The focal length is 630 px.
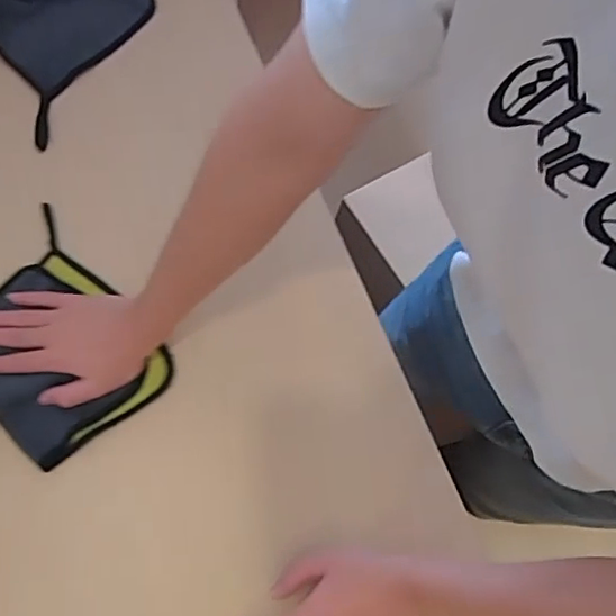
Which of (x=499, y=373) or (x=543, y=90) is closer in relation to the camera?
(x=543, y=90)

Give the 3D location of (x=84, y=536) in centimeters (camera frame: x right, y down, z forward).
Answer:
(-24.3, 25.0, 63.6)

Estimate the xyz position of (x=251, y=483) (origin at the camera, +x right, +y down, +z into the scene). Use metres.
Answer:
(-0.067, 0.201, 0.699)

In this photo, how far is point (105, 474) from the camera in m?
0.660

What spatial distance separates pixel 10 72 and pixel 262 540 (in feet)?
1.871

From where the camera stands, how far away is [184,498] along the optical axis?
0.681 metres

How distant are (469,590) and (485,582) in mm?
13

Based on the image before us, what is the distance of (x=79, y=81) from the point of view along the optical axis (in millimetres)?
626

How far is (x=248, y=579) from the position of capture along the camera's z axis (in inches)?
26.22

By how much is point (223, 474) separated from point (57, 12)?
0.537 m

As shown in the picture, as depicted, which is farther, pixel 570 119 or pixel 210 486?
pixel 210 486

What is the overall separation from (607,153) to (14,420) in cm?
46.7

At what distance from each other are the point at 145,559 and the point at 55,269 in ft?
1.081

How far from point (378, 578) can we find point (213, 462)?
264 millimetres

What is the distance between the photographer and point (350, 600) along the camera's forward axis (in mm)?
483

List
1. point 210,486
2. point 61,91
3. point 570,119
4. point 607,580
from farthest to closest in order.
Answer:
1. point 210,486
2. point 61,91
3. point 607,580
4. point 570,119

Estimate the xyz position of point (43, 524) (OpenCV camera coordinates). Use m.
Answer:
(-0.286, 0.235, 0.625)

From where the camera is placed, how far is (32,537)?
615 millimetres

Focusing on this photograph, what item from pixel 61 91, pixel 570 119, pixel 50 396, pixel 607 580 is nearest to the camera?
pixel 570 119

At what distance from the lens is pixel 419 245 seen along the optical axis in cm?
95.3

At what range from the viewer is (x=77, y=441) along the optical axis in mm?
514

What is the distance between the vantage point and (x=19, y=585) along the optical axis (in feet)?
1.935

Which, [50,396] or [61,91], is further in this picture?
[61,91]
